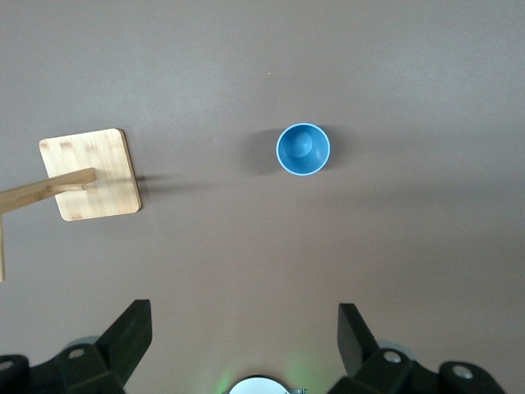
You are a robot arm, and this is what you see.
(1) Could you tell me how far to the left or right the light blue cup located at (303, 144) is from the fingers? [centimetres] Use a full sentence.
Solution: To be in line with the light blue cup located at (303, 144), the fingertips should slide 7.9 cm to the right.
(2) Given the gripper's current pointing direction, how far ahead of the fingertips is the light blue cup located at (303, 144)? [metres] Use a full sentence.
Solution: For the fingertips to be even with the light blue cup located at (303, 144), the arm must advance 0.419 m.
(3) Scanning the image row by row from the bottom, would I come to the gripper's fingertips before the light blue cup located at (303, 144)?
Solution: Yes.
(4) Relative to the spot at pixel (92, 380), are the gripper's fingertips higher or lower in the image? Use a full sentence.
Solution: The gripper's fingertips are higher in the image.
